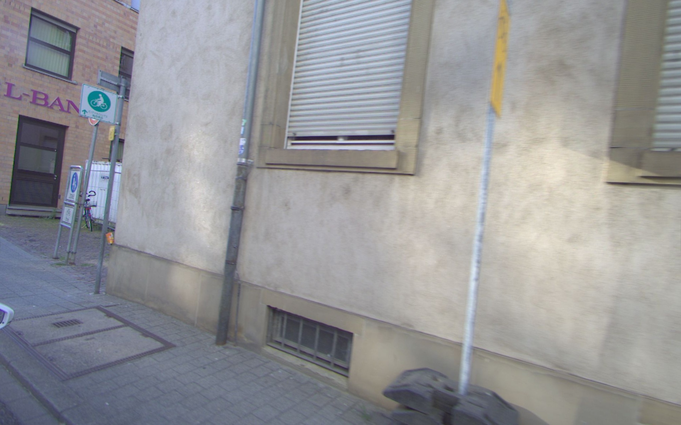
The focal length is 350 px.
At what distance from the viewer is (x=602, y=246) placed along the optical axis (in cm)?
212

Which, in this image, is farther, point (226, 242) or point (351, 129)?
point (226, 242)

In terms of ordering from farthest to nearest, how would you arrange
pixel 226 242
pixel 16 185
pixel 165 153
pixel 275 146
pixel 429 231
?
pixel 16 185 > pixel 165 153 > pixel 226 242 > pixel 275 146 > pixel 429 231

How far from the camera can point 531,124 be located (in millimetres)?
2322

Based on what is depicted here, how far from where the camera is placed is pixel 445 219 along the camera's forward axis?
259cm

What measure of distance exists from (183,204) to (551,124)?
382 cm

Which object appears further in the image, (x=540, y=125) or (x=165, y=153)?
(x=165, y=153)

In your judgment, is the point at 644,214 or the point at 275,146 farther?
the point at 275,146

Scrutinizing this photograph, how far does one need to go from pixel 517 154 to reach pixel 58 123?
1672 cm

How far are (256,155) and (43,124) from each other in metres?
14.7

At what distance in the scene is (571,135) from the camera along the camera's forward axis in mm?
2207

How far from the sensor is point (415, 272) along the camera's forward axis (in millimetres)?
2658

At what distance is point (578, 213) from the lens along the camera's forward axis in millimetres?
2186

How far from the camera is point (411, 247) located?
269 cm

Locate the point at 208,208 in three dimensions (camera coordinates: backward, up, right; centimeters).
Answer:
(-395, 15, -150)

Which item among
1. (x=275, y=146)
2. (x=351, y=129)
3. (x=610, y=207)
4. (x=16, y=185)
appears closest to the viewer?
(x=610, y=207)

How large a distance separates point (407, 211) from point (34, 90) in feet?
52.8

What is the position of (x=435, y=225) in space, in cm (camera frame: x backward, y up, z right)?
(-263, -2, 70)

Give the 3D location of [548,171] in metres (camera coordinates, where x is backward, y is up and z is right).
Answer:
(-2.26, 0.31, 1.34)

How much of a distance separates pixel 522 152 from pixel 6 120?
16.6 metres

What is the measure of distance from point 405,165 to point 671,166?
5.07ft

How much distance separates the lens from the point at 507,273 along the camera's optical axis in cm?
235

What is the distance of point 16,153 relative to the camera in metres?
12.8
